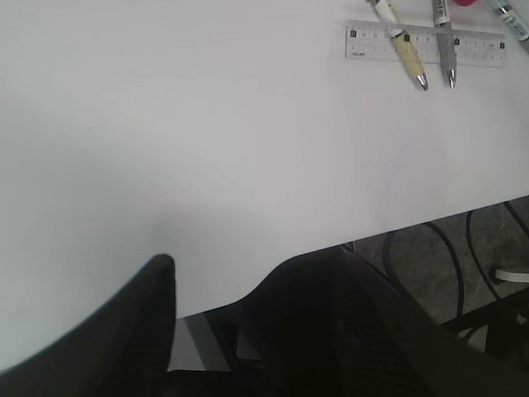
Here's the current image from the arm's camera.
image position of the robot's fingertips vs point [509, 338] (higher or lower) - Higher.
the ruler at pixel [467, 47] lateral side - Right.
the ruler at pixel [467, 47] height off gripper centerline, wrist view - 0.04 meters up.
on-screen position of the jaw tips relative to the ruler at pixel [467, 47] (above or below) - Below.
